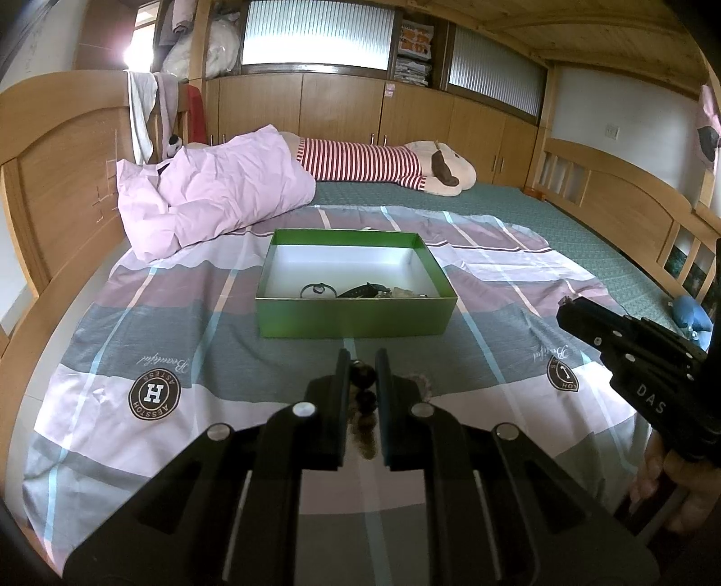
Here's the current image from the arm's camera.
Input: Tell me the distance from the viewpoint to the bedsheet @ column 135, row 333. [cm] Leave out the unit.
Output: 32.7
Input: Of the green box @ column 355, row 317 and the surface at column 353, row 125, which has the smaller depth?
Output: green box @ column 355, row 317
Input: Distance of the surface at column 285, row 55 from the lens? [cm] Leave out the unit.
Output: 92.7
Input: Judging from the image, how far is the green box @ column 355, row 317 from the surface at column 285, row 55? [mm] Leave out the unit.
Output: 1307
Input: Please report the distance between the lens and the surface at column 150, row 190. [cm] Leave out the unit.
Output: 47.3
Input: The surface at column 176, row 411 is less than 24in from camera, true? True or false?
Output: True.
